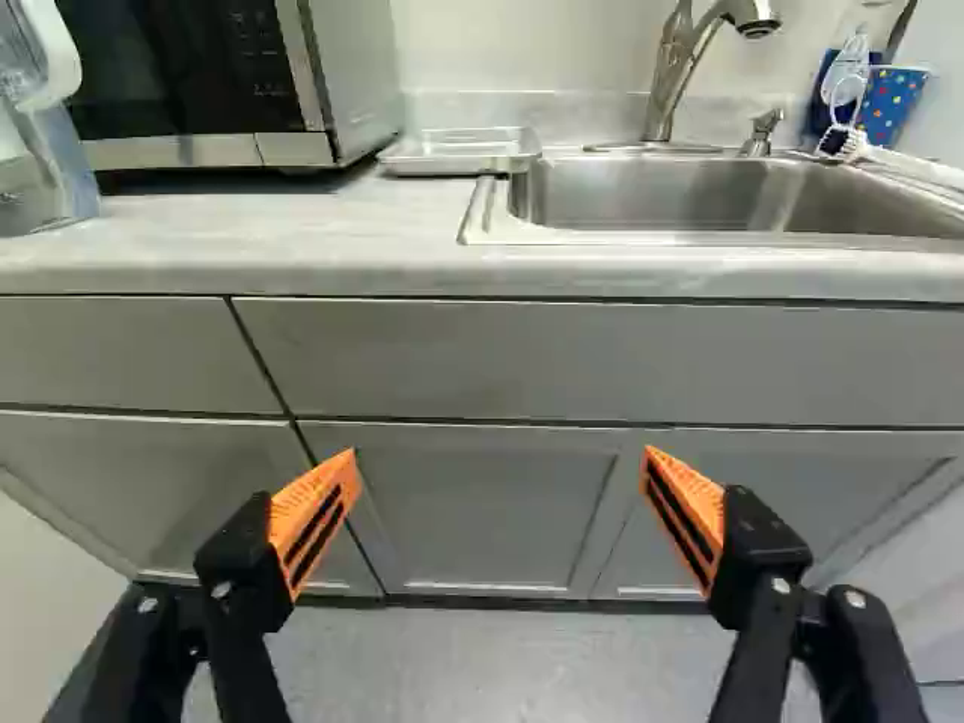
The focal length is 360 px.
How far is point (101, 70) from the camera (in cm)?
36.7
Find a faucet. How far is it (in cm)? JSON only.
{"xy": [684, 44], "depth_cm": 57.2}
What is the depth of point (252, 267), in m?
0.307
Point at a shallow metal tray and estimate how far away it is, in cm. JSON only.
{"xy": [467, 143], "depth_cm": 72.0}
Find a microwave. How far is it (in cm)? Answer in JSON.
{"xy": [282, 83], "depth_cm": 37.8}
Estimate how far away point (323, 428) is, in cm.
42.4
